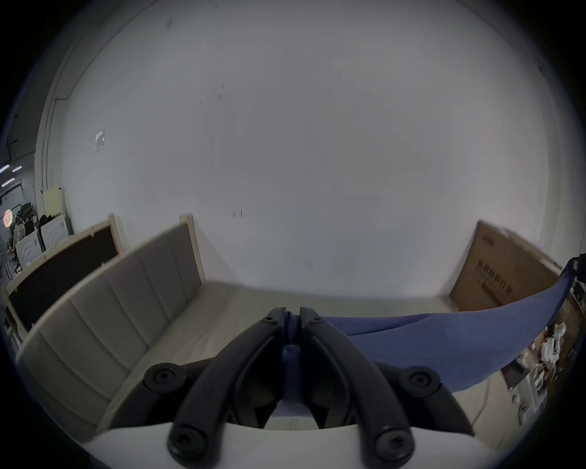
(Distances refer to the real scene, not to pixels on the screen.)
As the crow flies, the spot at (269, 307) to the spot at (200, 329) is 32.3 centimetres.
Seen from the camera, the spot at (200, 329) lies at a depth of 57.4 centimetres.
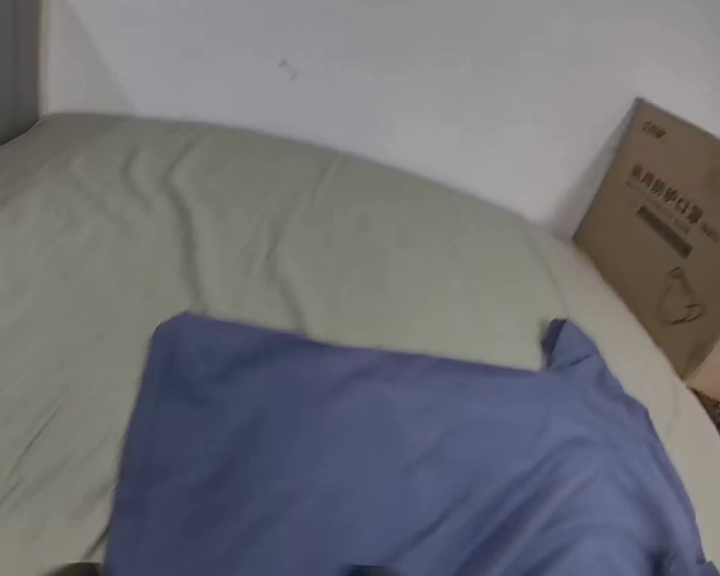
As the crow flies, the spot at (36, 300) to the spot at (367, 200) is 58.0 centimetres.
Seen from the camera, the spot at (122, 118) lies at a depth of 86.9 centimetres.
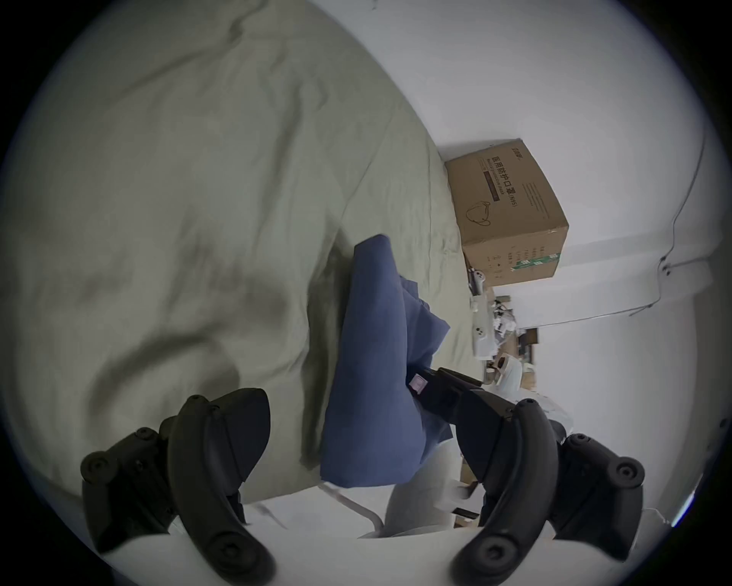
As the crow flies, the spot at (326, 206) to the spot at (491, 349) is 90.4 centimetres.
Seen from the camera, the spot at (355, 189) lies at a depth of 23.2 centimetres.
